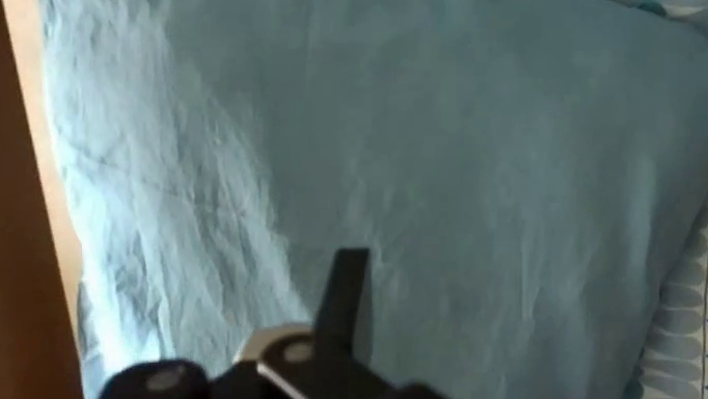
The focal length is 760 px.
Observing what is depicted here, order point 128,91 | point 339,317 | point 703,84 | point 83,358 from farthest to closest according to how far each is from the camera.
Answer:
point 83,358, point 128,91, point 703,84, point 339,317

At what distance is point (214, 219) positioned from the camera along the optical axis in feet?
1.691

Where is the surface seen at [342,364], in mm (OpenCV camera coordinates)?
(-2, 24, 114)

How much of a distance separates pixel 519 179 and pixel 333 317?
31.5 centimetres

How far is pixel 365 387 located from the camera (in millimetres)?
106

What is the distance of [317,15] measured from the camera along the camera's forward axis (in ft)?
1.499

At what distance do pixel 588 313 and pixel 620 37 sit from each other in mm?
161

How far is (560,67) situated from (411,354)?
0.683 ft

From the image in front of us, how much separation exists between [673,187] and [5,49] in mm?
595

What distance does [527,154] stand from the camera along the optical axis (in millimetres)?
423

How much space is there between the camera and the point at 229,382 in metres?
0.120

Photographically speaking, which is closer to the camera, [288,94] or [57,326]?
[288,94]

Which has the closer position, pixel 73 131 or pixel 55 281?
pixel 73 131

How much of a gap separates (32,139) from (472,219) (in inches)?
19.44

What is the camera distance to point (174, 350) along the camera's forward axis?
58.3 cm

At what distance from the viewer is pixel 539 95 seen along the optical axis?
1.366 feet

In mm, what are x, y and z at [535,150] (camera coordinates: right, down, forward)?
(103, -28, 421)

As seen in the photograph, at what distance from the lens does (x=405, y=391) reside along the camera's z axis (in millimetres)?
99

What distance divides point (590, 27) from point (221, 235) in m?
0.271

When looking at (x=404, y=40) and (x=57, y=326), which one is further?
(x=57, y=326)

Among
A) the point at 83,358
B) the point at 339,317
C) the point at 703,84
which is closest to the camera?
the point at 339,317

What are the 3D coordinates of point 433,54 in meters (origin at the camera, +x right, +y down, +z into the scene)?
(0.046, -0.084, 0.436)

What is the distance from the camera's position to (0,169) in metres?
0.740
